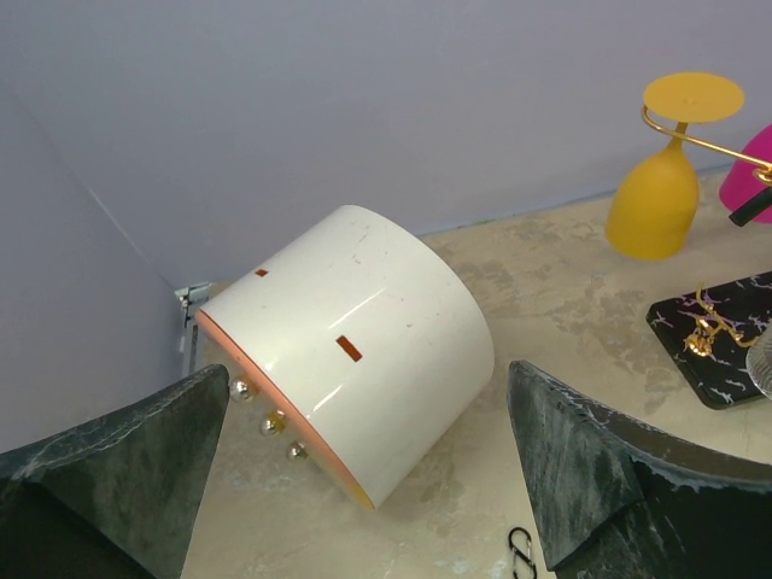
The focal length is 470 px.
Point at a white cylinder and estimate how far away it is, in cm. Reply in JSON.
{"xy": [363, 337], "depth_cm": 35.0}
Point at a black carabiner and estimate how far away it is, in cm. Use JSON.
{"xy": [519, 554], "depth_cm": 45.3}
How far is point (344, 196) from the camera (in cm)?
66.7
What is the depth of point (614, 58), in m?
0.58
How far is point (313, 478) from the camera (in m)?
0.53
